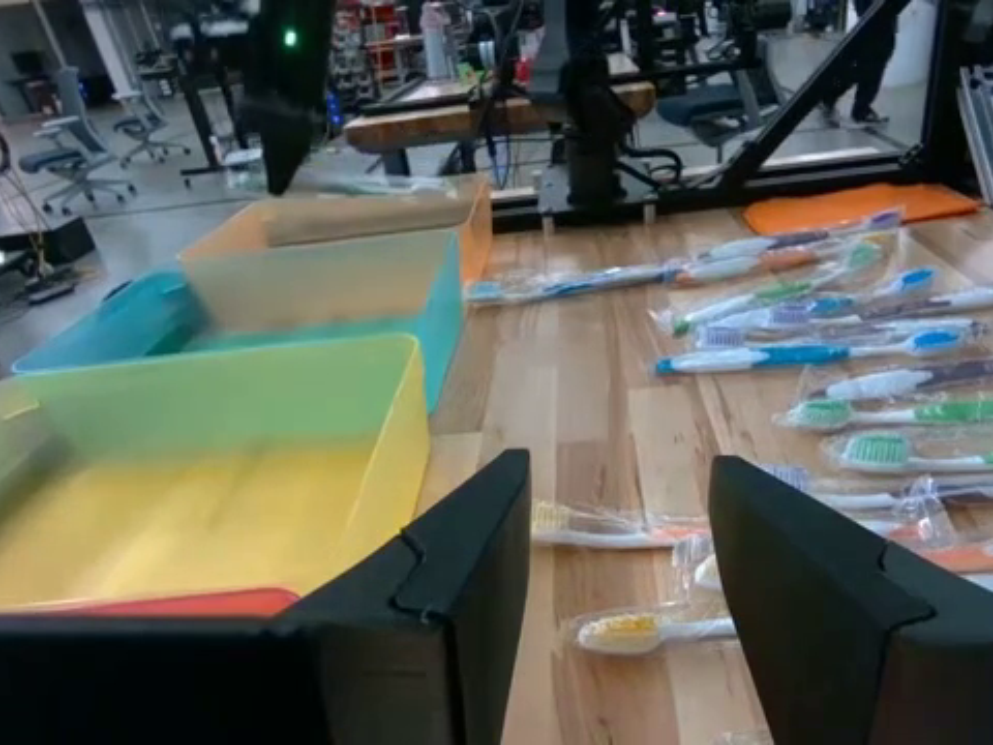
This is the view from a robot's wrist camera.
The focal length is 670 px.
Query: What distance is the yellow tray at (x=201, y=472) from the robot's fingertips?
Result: It's 39.3 centimetres.
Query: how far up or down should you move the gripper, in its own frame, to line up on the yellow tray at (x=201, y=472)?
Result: Go 14.4 centimetres down.
